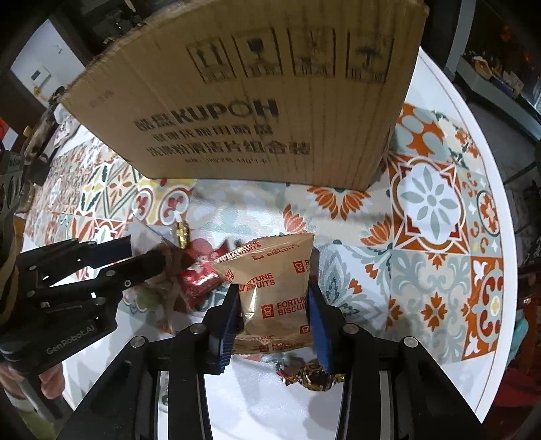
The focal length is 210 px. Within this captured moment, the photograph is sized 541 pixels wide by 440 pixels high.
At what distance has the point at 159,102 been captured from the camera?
0.289 ft

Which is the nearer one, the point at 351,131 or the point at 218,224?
the point at 351,131

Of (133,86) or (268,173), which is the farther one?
(268,173)

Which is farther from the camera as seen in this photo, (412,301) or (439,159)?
(439,159)

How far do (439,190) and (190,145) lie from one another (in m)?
0.22

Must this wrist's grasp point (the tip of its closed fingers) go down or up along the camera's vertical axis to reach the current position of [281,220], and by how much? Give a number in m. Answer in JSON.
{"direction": "up", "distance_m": 0.047}

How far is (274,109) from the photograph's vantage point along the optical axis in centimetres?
9.0

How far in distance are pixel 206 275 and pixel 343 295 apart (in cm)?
10.1

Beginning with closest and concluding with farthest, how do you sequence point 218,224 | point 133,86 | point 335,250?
point 133,86 → point 335,250 → point 218,224

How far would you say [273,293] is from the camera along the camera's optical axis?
105 mm

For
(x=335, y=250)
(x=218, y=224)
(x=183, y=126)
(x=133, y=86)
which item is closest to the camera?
(x=133, y=86)

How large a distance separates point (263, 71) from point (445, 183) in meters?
0.19

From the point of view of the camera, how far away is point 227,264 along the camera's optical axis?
0.12 meters

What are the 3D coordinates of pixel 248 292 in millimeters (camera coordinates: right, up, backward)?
(-14, -32, -107)

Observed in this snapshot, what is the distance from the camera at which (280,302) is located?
0.10 meters

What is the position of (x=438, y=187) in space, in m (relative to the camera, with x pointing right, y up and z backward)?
(0.157, 0.043, -0.149)

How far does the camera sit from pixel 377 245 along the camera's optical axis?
0.15 metres

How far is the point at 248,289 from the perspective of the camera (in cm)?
10.8

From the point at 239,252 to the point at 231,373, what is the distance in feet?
0.34

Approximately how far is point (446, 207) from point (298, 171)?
0.14 metres

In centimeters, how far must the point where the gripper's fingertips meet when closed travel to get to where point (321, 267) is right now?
4.2

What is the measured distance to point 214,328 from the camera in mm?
77

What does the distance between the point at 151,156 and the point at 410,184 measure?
233mm

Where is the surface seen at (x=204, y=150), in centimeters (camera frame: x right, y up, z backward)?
(-5.1, 6.0, -13.8)

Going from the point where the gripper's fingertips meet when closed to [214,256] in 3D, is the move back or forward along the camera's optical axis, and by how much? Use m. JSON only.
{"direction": "forward", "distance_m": 0.037}

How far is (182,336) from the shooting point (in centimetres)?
6.9

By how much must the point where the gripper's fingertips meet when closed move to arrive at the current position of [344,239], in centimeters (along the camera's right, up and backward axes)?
(5.3, 3.2, -2.4)
